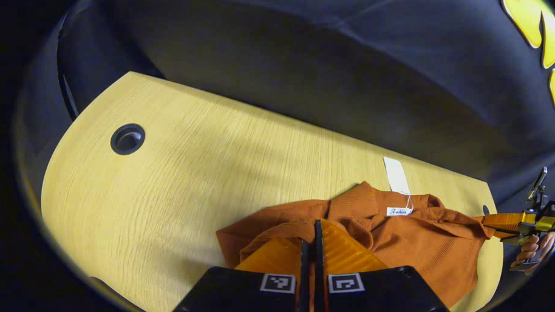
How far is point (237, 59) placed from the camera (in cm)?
19.7

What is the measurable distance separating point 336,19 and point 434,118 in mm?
196

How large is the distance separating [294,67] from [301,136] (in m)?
0.11

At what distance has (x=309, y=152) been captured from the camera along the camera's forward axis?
25.9 centimetres

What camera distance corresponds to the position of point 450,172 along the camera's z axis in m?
0.32

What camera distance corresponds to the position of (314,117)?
0.27 metres

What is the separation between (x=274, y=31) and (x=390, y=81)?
0.440 ft

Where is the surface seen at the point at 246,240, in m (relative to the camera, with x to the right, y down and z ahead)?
(-0.034, 0.093, 0.174)

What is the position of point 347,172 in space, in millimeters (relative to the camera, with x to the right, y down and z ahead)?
(95, 27, 254)

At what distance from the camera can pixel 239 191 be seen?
0.685 feet

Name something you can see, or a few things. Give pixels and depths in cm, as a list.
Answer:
- counter (184, 174): 20.5 cm
- white paper tag (396, 174): 27.2 cm
- garment (415, 241): 19.8 cm

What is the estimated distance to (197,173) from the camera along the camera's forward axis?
0.21 metres

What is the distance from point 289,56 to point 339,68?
2.13 inches

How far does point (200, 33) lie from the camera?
164 mm

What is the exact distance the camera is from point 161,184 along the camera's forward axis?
0.625ft

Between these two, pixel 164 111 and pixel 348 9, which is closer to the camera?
pixel 348 9

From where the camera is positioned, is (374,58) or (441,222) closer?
(374,58)

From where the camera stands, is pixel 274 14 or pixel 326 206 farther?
pixel 326 206
